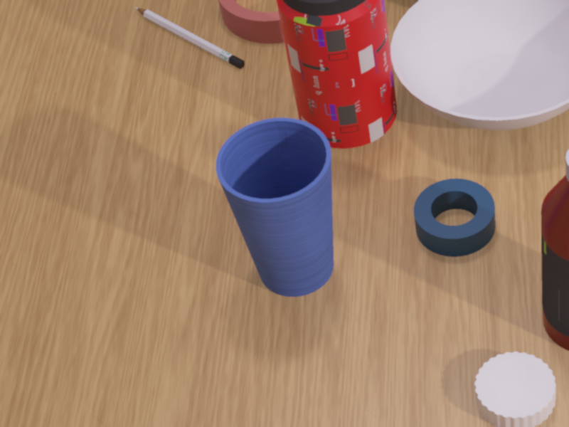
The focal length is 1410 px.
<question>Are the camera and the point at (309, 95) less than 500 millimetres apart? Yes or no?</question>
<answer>no</answer>
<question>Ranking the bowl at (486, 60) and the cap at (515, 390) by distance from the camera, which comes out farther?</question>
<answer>the bowl</answer>
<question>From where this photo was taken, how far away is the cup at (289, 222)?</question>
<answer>893 millimetres</answer>
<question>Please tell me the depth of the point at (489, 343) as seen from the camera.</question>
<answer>913 millimetres</answer>
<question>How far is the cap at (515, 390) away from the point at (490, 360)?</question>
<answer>27 millimetres</answer>
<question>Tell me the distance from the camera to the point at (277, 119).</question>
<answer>923 millimetres</answer>
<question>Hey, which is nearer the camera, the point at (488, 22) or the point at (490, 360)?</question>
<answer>the point at (490, 360)</answer>
